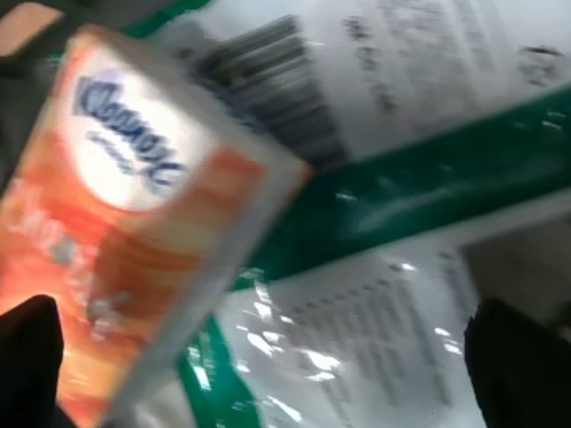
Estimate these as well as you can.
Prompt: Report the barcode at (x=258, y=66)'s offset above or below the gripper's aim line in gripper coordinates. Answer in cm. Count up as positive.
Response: 3.4

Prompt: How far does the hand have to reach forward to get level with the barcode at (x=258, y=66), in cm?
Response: 4.6

